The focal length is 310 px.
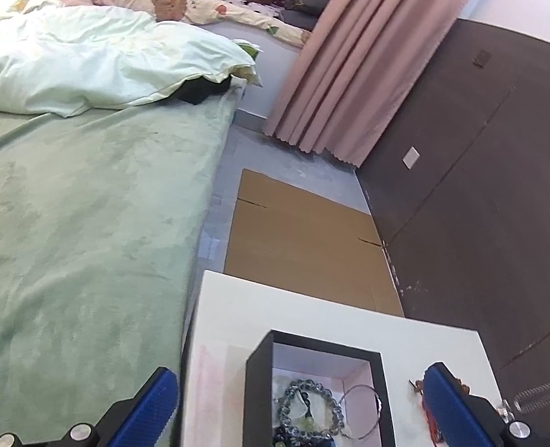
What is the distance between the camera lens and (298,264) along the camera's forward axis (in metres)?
1.07

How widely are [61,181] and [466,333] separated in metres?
0.64

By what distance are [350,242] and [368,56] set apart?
3.124 feet

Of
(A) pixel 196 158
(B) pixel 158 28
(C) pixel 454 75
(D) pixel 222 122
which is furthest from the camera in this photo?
(C) pixel 454 75

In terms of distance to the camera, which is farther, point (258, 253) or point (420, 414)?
point (258, 253)

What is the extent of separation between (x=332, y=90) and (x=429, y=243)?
899mm

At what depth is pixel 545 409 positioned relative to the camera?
16.73 inches

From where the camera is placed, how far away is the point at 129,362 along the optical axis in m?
0.21

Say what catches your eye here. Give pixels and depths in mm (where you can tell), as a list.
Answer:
- dark wall panel (528, 184): 716 mm
- green bed (24, 260)
- rumpled pale duvet (49, 68)
- thin metal bangle (362, 411)
- brown bead bracelet (465, 388)
- black jewelry box (320, 415): 228 mm

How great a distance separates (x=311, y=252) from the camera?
3.768 ft

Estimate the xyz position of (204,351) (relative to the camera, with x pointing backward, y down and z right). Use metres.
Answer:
(-0.247, 0.108, -0.062)

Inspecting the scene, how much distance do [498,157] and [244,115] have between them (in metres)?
1.31

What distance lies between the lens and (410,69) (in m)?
1.41

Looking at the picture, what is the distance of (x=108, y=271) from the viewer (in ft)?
0.88

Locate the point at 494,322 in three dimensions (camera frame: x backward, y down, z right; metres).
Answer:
(-0.698, 0.261, 0.634)

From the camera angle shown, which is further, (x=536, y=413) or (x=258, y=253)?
(x=258, y=253)

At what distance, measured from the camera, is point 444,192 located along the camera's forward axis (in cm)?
108.7

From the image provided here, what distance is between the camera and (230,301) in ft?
0.98
